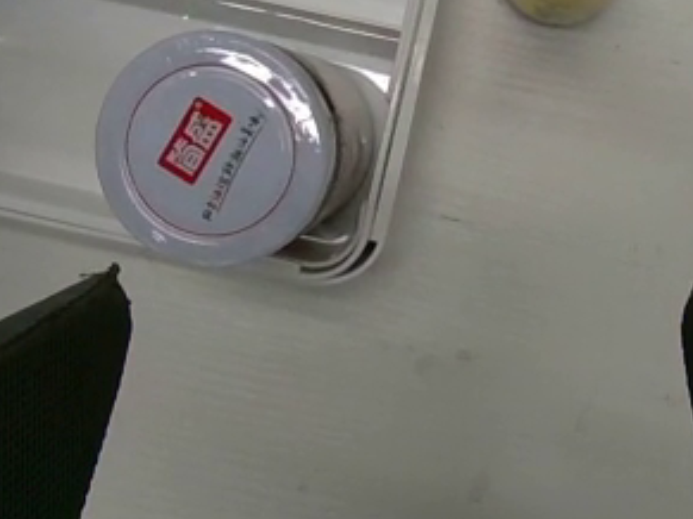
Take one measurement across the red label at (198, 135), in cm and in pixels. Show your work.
True size: about 2.1 cm
Edge pixels: (175, 176), (216, 106)
Size in the image = sqrt((216 - 175)^2 + (176 - 106)^2) = 81 px
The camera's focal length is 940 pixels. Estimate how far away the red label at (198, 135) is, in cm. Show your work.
Depth = focal length * true size / size in the image = 940 * 2.1 / 81 = 24.4 cm
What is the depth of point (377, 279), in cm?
34.8
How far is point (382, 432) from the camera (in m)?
0.354
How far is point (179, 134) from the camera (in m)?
0.237
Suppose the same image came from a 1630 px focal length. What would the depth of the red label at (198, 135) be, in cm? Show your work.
Depth = focal length * true size / size in the image = 1630 * 2.1 / 81 = 42.3 cm
